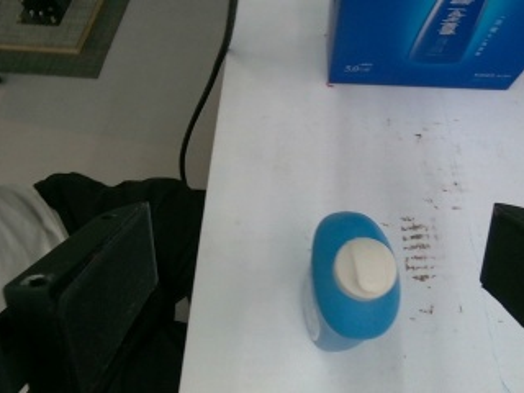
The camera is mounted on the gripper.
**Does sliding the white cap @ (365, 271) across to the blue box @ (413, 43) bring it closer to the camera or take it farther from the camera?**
farther

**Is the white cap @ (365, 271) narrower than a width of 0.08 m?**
yes

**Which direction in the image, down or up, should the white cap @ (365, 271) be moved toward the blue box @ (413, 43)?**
up

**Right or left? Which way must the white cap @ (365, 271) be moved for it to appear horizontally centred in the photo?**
left

